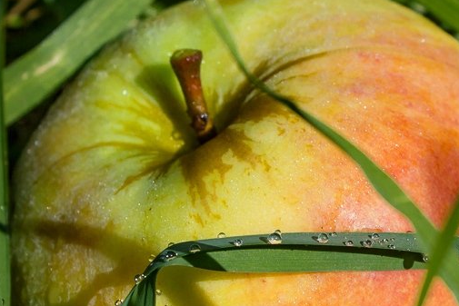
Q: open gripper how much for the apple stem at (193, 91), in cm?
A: The true width of the apple stem at (193, 91) is 0.3 centimetres.
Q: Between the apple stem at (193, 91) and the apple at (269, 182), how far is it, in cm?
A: The segment joining the apple at (269, 182) and the apple stem at (193, 91) has a length of 2.2 centimetres.
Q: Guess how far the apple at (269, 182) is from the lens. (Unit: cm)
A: The estimated depth of the apple at (269, 182) from the camera is 18.3 centimetres.
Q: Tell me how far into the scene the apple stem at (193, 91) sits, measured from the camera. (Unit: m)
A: The camera sees the apple stem at (193, 91) at a depth of 0.197 metres.
